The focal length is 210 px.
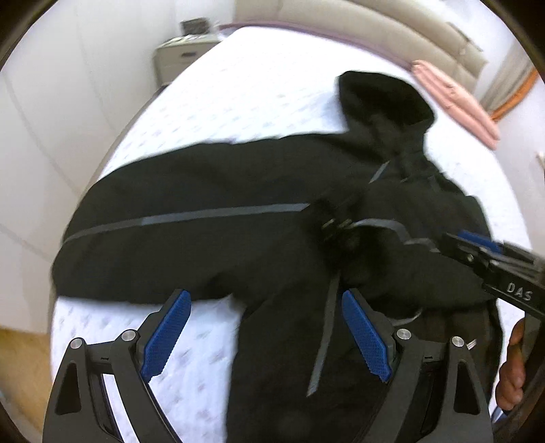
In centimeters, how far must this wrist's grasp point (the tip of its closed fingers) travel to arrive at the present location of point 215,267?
6.7

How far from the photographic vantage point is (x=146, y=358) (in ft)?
0.183

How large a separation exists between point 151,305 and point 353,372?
207 millimetres

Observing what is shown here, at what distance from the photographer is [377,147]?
0.958 ft

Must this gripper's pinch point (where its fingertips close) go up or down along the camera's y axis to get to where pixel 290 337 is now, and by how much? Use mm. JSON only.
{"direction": "down", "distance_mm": 58}

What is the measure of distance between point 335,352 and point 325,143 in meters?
0.273

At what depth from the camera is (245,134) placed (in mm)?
317

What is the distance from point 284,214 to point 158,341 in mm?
174

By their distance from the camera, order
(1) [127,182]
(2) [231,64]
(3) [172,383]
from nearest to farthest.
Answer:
(3) [172,383] < (1) [127,182] < (2) [231,64]

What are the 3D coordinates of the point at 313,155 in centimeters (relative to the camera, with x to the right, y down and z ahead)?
(6.1, -10.3, 26.8)

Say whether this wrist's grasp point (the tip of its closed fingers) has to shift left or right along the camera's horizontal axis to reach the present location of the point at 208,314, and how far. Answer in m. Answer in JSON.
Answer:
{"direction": "left", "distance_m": 0.058}

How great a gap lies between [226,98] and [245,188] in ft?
0.884

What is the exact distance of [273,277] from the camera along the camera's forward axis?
0.182 m

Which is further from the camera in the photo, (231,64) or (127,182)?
(231,64)

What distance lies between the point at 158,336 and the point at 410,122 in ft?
1.848

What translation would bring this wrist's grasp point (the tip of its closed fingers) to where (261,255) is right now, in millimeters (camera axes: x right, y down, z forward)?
(-7, -13, 57)

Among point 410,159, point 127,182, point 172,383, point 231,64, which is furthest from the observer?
point 231,64

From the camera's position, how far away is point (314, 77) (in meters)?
0.475

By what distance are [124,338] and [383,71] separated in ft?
3.936

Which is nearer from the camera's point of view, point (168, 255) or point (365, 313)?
point (365, 313)

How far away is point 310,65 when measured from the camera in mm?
522

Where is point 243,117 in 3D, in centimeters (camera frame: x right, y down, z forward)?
(-4.6, -20.6, 33.8)

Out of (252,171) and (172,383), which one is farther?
(252,171)

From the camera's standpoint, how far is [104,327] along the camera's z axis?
6.19 inches

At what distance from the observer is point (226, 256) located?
0.185 meters

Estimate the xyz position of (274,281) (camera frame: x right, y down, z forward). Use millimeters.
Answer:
(4, 44, 181)

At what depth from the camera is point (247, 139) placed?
12.28 inches
